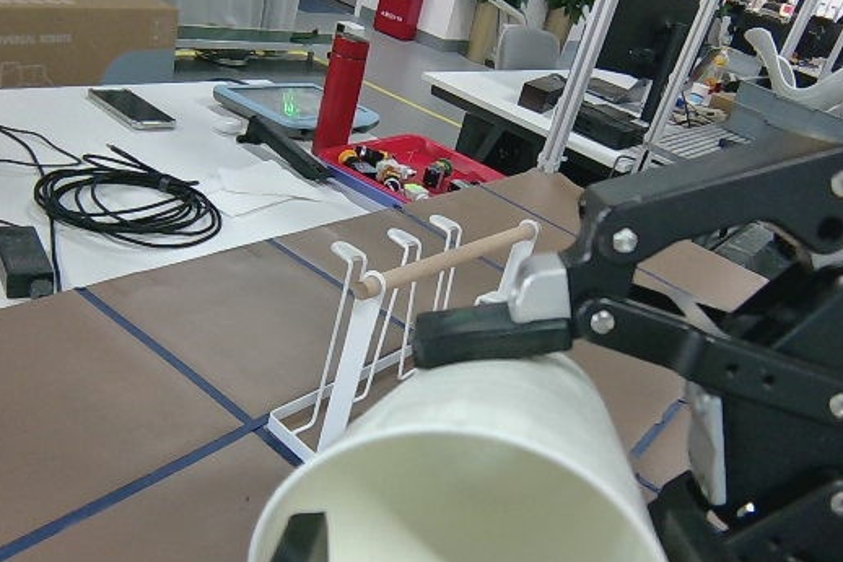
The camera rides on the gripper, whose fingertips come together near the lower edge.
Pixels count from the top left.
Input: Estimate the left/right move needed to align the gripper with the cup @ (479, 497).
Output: left 0.5 cm
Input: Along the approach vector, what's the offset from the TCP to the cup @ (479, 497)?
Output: approx. 3.0 cm
